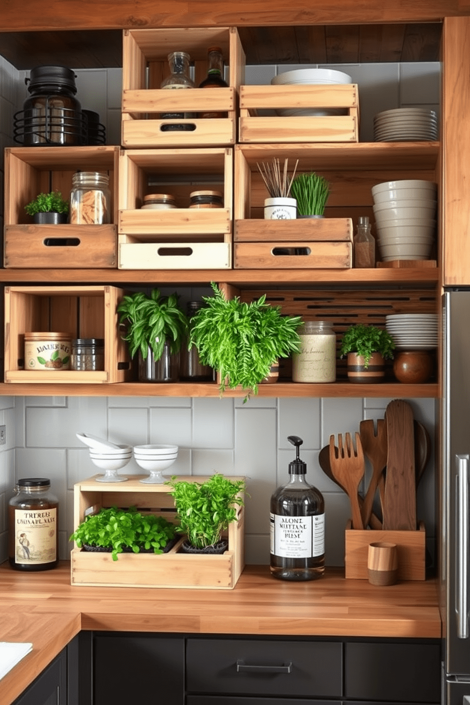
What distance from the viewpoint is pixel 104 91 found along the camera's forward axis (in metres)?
2.73

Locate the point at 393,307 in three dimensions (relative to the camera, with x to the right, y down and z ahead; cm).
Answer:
(51, -14, 262)

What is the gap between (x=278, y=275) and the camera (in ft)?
7.68

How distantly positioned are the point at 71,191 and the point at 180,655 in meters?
1.40

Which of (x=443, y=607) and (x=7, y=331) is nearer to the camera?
(x=443, y=607)

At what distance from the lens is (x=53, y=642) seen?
1.88 m

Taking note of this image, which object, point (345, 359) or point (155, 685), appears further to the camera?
point (345, 359)

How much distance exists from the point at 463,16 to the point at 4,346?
5.30ft

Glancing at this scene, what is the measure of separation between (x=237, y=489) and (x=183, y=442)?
367mm

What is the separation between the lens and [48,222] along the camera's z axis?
246 cm

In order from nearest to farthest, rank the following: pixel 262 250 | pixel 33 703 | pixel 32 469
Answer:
pixel 33 703, pixel 262 250, pixel 32 469

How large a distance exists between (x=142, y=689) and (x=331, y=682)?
19.1 inches

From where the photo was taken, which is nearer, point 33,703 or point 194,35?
point 33,703

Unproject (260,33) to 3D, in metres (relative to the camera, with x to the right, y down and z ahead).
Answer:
(0.07, -0.94, 2.41)

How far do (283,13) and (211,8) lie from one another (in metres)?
0.21

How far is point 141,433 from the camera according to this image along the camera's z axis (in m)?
2.72

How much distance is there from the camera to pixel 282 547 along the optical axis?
7.93ft

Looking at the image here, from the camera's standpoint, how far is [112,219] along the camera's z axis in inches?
99.0

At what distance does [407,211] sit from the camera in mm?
2371

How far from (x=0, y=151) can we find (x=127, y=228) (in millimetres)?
568

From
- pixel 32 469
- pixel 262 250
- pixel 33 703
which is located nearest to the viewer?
pixel 33 703

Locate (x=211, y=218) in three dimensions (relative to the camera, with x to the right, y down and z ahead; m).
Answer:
(-0.07, -0.38, 2.35)

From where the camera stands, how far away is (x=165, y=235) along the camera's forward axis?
2.38 m
